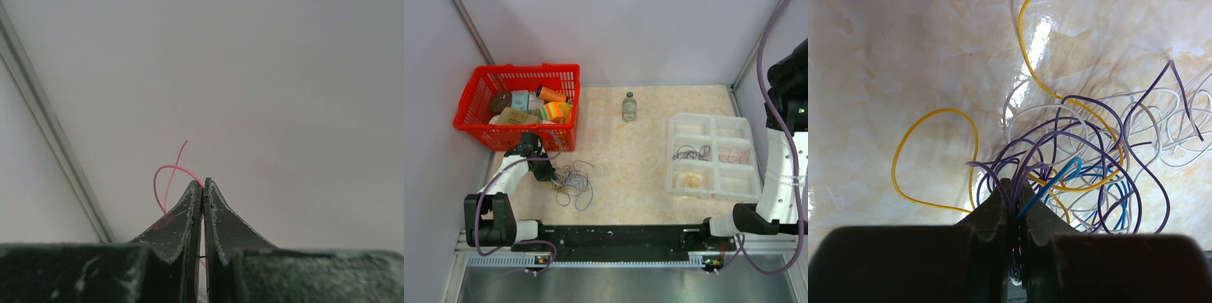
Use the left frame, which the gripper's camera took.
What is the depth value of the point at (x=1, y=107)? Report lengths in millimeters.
521 mm

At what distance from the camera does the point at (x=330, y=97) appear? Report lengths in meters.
0.275 m

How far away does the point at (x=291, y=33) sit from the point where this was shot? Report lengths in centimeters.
26.3 cm

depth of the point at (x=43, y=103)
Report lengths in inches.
22.1 in

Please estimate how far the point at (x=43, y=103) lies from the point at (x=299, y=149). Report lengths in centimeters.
47.2 cm

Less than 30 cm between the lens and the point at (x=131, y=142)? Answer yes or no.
no

